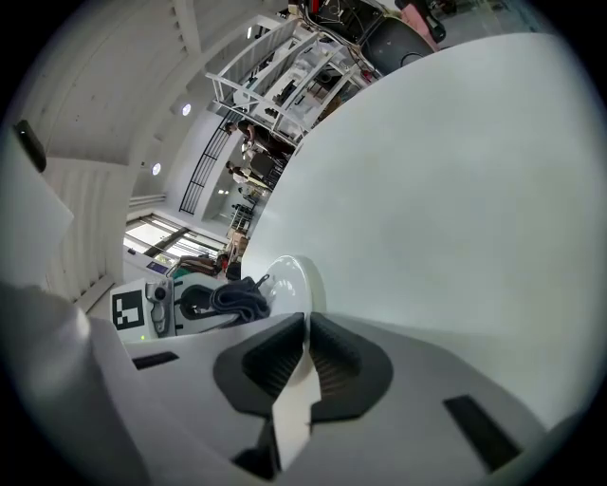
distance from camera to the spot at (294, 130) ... 70.6 in
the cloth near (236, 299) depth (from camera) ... 6.8 in
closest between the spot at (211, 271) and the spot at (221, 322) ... the spot at (221, 322)
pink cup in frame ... no
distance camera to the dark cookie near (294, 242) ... no dark cookie in this image
